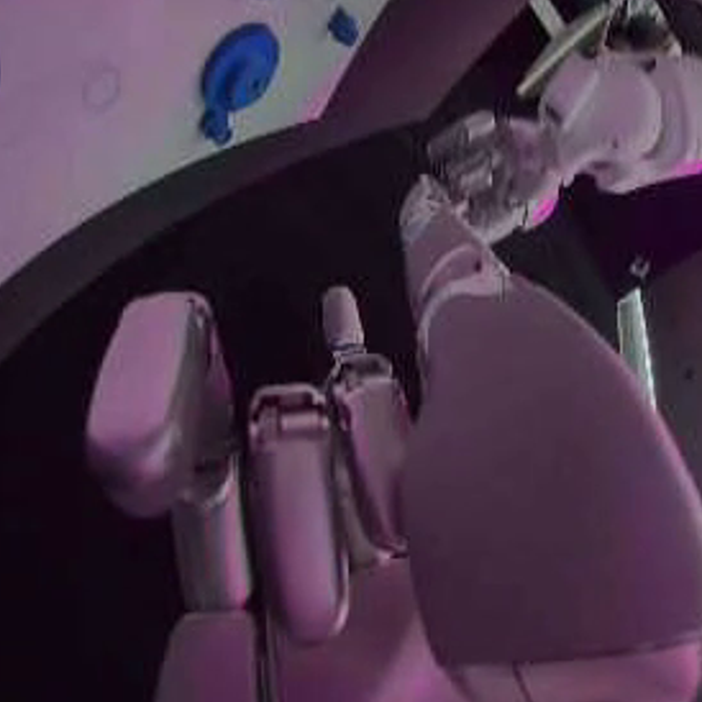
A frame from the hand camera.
(1) What's the range from the camera to the spot at <206, 185>? (in cm) Tell me briefly.
Solution: The spot at <206, 185> is at a depth of 33.2 centimetres.
(2) What's the range from the camera to the spot at <421, 42>? (in cm) Tell me briefly.
Solution: The spot at <421, 42> is at a depth of 38.2 centimetres.
(3) What's the range from the camera to the spot at <329, 111>? (in cm) Tell me briefly.
Solution: The spot at <329, 111> is at a depth of 39.4 centimetres.
(4) What's the range from the camera to the spot at <221, 75>? (in cm) Tell me briefly.
Solution: The spot at <221, 75> is at a depth of 20.2 centimetres.
(5) What's the range from the camera to the spot at <208, 83>? (in cm) Tell me briefly.
Solution: The spot at <208, 83> is at a depth of 20.3 centimetres.
(6) What's the range from the camera to the spot at <211, 83>? (in cm) Tell me briefly.
Solution: The spot at <211, 83> is at a depth of 20.2 centimetres.
